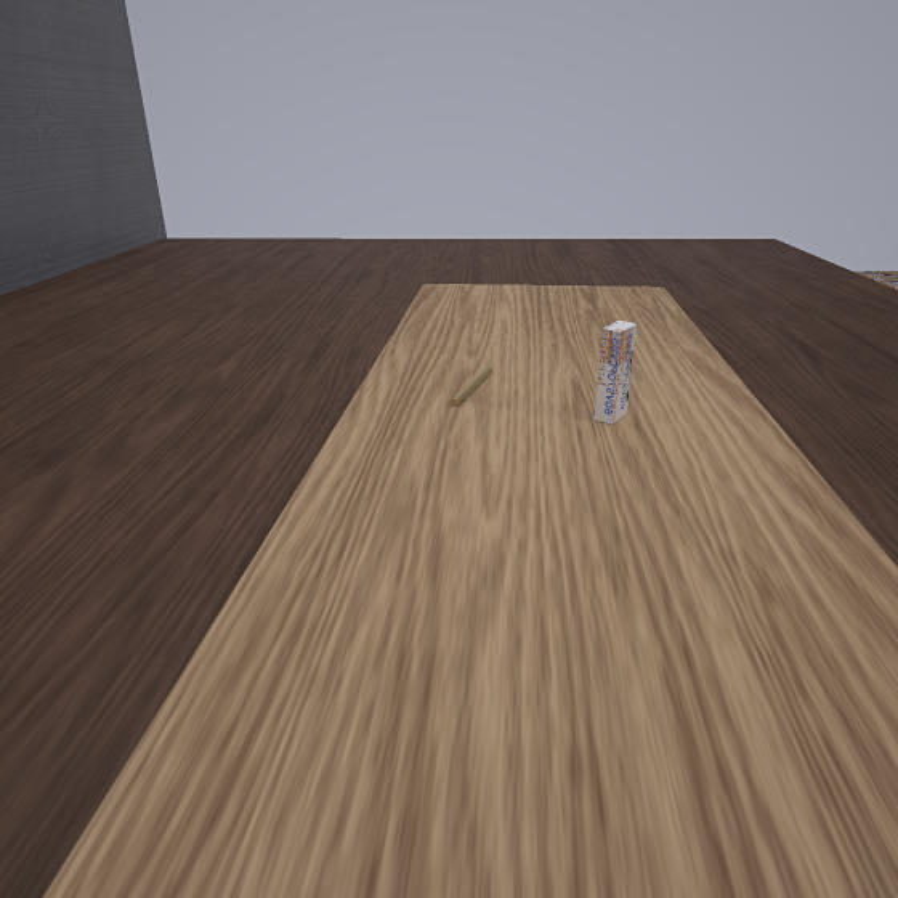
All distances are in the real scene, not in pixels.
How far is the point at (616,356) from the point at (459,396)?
~3.5 inches

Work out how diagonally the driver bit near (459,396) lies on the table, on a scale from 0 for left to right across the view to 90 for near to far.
~69 deg

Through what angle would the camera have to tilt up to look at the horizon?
~26 deg

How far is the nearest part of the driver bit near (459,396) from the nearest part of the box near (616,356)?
~2.9 inches

